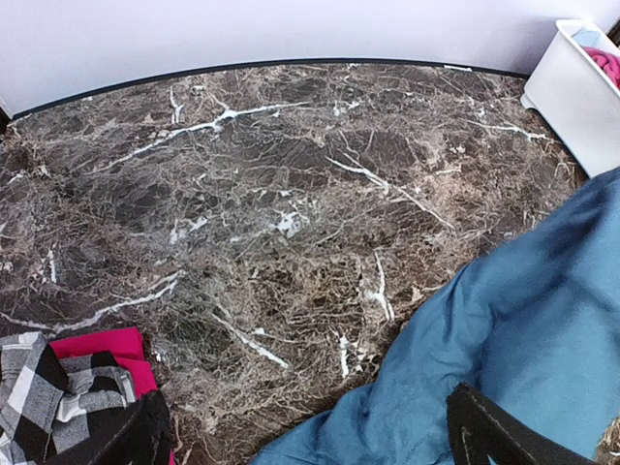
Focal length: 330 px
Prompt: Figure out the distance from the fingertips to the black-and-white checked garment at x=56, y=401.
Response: Distance is 21.1 cm.

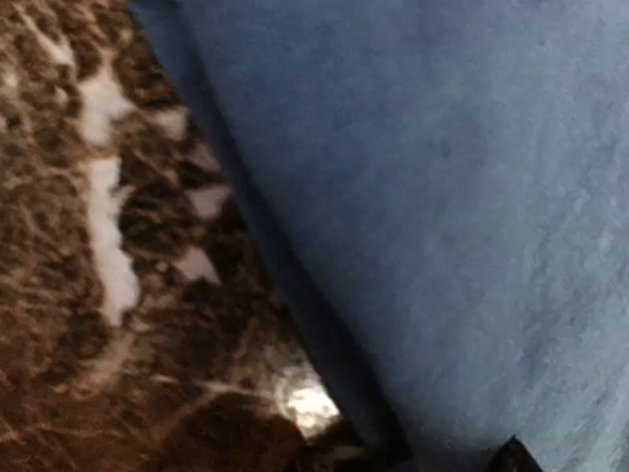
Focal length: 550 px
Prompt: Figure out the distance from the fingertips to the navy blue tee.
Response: Distance is 7.6 cm.

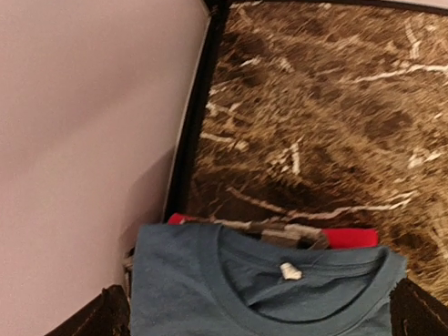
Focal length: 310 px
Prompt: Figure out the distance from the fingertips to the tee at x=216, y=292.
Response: Distance is 18.9 cm.

